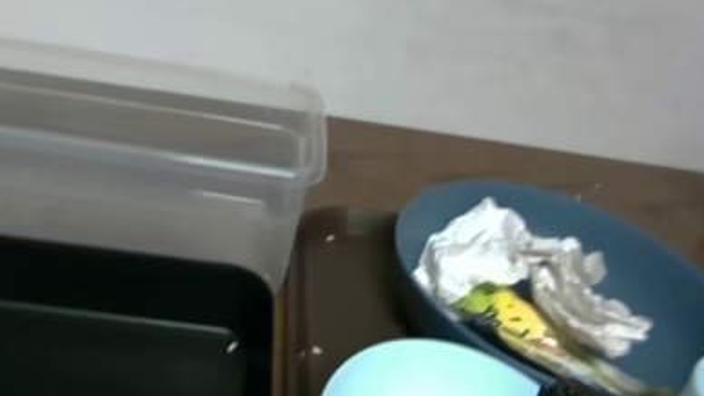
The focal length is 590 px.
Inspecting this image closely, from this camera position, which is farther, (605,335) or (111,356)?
(605,335)

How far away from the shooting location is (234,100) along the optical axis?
41.2 centimetres

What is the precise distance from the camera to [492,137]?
0.663 metres

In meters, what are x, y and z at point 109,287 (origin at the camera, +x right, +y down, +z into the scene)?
(-0.134, 0.050, 0.311)

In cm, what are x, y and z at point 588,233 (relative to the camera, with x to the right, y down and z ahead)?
(16.7, 2.6, 45.0)

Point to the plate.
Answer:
[697,304]

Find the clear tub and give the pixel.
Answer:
(26, 131)

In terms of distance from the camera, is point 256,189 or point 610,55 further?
point 610,55

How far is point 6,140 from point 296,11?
0.354 metres

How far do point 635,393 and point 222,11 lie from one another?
18.19 inches

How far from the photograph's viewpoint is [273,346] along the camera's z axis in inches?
11.23

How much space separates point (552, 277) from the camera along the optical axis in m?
0.393

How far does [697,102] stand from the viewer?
0.663 meters

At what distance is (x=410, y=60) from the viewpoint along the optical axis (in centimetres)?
61.1

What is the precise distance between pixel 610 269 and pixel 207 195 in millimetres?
289

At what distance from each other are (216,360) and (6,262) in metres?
0.127

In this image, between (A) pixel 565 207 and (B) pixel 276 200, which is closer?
(B) pixel 276 200

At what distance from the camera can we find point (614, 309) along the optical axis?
0.384 meters

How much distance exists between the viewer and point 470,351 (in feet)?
0.965
